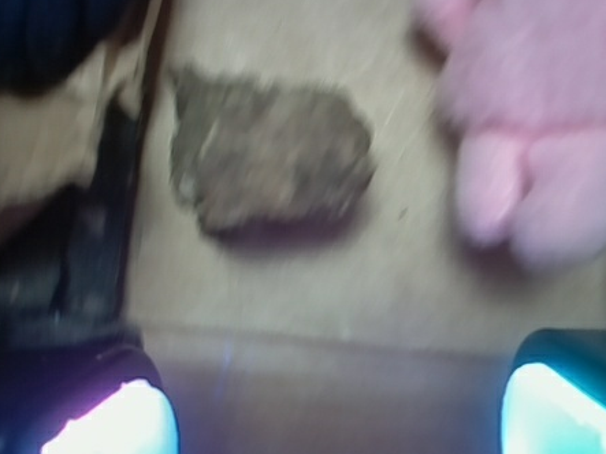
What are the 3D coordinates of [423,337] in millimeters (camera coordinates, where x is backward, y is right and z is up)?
(-89, 24, -22)

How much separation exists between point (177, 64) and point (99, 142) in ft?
0.089

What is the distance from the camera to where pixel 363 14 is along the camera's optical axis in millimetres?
92

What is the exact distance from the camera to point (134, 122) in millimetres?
88

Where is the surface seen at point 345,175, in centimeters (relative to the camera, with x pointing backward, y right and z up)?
(-7.1, 0.7, 0.8)

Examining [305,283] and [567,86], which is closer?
[567,86]

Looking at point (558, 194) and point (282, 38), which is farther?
point (282, 38)

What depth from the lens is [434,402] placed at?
0.087m

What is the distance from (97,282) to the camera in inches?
3.45

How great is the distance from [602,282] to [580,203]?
32mm

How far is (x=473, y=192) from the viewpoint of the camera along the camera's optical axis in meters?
0.074

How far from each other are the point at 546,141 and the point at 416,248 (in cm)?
3.2

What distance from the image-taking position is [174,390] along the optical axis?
91mm

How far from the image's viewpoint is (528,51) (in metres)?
0.069

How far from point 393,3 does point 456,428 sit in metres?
0.087

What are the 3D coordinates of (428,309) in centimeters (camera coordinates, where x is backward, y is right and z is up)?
(-8.9, 2.5, -1.6)

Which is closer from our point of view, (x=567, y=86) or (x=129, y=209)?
(x=567, y=86)

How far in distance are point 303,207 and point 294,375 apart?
3.8 centimetres

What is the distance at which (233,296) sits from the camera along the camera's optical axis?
0.301 ft

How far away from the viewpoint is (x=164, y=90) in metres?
0.093

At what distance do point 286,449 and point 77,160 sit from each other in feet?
0.219
